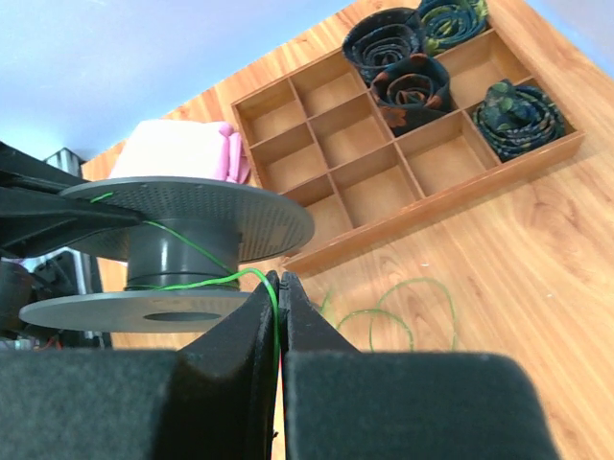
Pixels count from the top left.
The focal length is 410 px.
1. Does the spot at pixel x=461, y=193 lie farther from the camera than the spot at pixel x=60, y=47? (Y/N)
N
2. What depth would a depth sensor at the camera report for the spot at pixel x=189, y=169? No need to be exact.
approx. 58 cm
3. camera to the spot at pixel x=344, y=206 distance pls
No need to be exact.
approx. 52 cm
